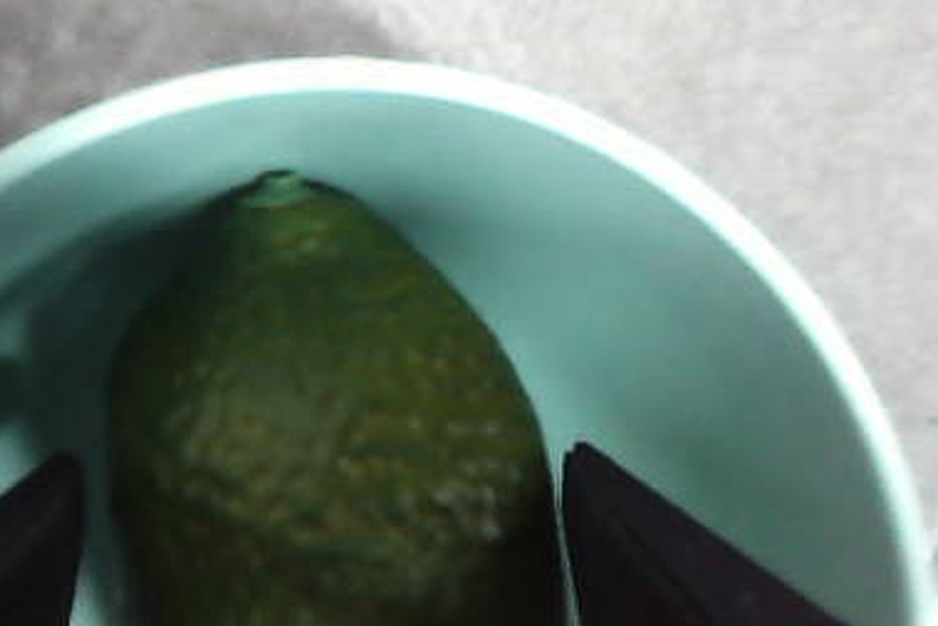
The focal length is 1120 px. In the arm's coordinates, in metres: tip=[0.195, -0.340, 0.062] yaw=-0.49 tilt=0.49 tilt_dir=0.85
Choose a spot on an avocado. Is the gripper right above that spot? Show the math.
Avocado: pixel (335, 510)
Where the gripper would land: (336, 481)
Offset right in the image ≈ -0.003 m
Offset up in the image ≈ 0.001 m
Image right, in the arm's axes = (cos(yaw), sin(yaw)) = (cos(-0.49), sin(-0.49)) = (0.882, -0.471)
Image up, in the arm's axes = (-sin(yaw), cos(yaw)) = (0.471, 0.882)
Move = offset right × image right + offset up × image up = -0.003 × (0.882, -0.471) + 0.001 × (0.471, 0.882) = (-0.002, 0.002) m
New position = tip + move = (0.195, -0.340) + (-0.002, 0.002) = (0.193, -0.338) m
Length of the move = √((-0.002)² + 0.002²) = 0.003 m
Lined up (within 0.02 m)? 0.003 < 0.02, so yes
